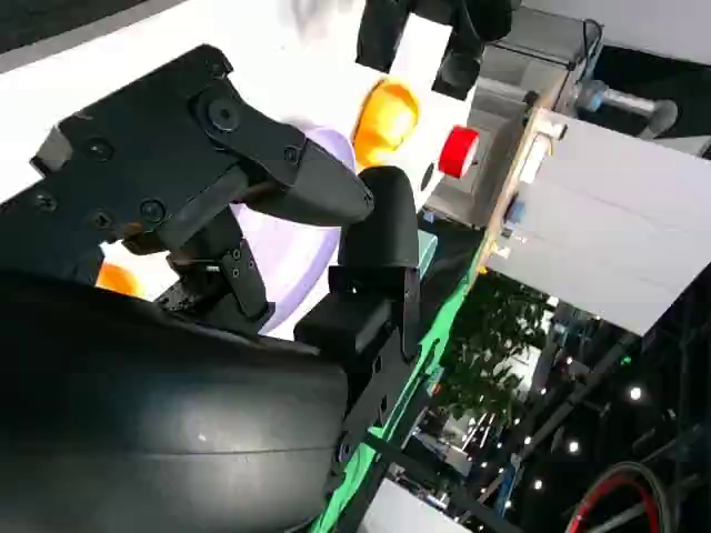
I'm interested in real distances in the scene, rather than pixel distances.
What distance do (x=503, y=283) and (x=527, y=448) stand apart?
1925 mm

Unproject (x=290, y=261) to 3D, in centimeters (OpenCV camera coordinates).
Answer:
(-6.1, -0.9, 40.9)

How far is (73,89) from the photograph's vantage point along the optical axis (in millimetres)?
186

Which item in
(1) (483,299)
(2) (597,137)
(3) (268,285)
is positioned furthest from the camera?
(1) (483,299)

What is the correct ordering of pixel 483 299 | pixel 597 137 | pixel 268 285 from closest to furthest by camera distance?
pixel 268 285, pixel 597 137, pixel 483 299

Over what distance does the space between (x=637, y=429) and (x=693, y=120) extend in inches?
96.51

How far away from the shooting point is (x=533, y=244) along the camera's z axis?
2438mm

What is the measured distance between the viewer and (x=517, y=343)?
3.54m

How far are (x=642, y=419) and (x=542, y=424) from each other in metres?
0.98

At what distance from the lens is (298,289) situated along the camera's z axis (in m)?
0.42

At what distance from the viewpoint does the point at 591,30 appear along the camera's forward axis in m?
2.13

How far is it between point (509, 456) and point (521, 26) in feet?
12.38

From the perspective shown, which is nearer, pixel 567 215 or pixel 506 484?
pixel 567 215

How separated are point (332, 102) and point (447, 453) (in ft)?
13.65

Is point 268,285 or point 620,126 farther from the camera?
point 620,126

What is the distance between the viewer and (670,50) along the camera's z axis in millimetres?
2172

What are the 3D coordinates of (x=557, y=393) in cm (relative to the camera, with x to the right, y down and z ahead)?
(194.9, 119.2, 419.3)

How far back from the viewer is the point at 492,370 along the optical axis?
361.0cm

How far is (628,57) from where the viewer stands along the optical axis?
2.25 m

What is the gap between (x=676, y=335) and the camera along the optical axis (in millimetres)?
3418

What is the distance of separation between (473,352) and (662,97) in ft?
7.17

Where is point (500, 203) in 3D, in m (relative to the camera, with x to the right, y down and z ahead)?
(0.670, -0.312, 2.016)
